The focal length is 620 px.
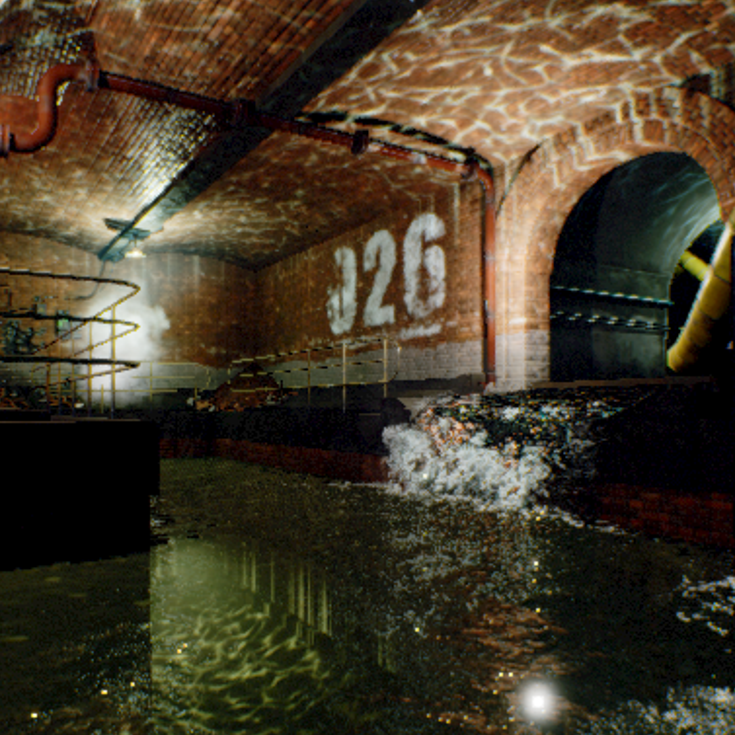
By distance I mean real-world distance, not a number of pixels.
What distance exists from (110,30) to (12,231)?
10.0m

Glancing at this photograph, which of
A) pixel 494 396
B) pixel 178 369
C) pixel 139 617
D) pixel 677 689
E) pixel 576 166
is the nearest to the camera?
pixel 139 617

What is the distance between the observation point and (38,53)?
7.61 meters

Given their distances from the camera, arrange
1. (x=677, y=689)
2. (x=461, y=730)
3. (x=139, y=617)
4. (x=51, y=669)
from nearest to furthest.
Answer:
(x=51, y=669)
(x=139, y=617)
(x=677, y=689)
(x=461, y=730)

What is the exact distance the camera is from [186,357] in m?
18.4

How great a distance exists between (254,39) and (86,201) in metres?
7.42

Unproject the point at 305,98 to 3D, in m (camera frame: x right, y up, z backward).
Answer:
(-0.90, 3.61, -8.59)

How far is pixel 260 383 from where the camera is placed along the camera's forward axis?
18507 millimetres

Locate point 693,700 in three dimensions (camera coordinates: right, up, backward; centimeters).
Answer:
(316, -331, -645)

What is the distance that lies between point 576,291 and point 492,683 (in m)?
7.62

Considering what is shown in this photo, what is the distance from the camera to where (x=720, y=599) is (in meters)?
6.31

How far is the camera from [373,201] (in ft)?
45.6

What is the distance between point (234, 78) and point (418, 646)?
8695 millimetres

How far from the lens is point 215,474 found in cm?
1636

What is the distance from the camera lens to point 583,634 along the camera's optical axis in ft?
24.4

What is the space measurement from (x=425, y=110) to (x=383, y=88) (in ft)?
3.82

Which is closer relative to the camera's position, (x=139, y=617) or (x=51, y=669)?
(x=51, y=669)

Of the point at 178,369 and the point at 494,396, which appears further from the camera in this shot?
the point at 178,369

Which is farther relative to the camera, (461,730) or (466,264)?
(466,264)

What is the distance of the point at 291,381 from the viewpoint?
17781 mm

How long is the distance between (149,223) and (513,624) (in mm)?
10953

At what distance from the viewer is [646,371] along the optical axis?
14.6 metres

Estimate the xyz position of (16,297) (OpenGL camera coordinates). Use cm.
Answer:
(-938, 187, -1566)
